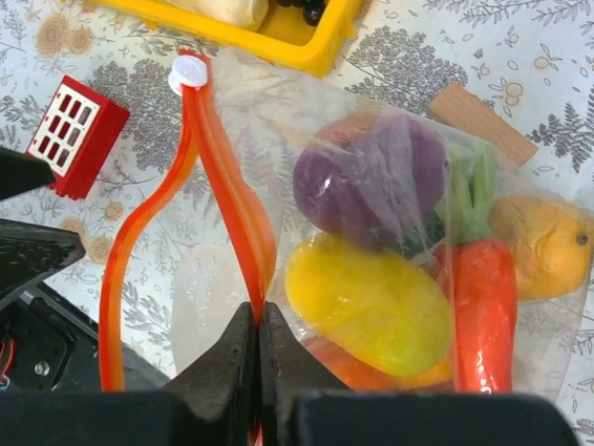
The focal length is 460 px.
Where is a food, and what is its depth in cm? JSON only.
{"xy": [546, 230], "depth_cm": 25.5}
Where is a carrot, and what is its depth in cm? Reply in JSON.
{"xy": [481, 282], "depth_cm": 23.2}
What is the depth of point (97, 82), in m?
0.45
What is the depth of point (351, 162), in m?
0.22
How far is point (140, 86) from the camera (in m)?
0.43
